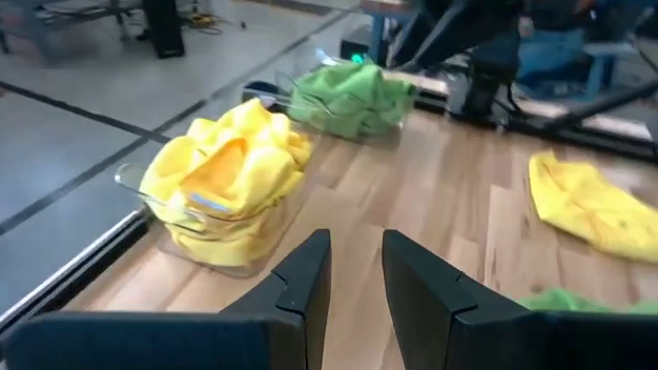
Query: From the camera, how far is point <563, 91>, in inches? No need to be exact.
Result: 77in.
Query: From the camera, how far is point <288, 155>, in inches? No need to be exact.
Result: 14in.
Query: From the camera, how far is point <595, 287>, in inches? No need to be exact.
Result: 16in.
